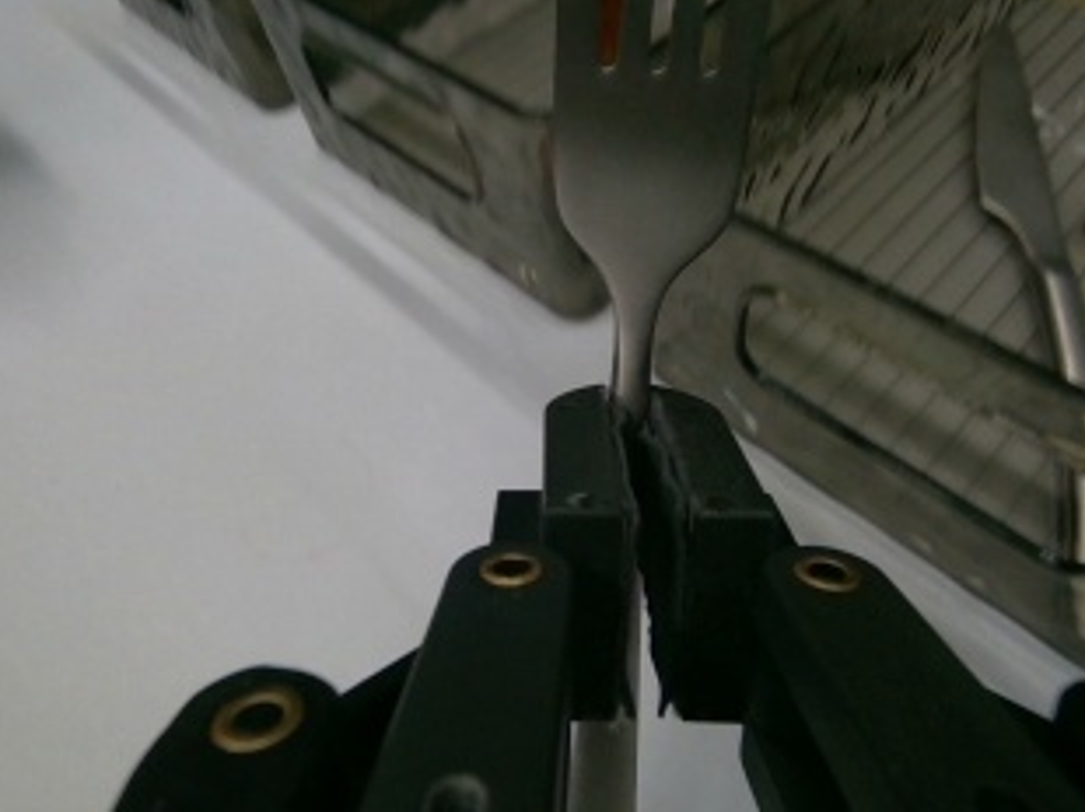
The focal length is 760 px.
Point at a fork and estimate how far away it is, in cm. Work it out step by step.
Location: (649, 110)
Edge pixels: (557, 192), (732, 198)
Apparent size = √((732 - 557)² + (198 - 192)²) = 175 px
True size ≈ 2.1 cm
Distance from the camera = focal length × true size / apparent size = 760 × 2.1 / 175 = 9.1 cm
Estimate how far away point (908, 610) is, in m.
0.064
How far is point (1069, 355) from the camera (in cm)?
20.6
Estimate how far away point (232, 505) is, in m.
0.216
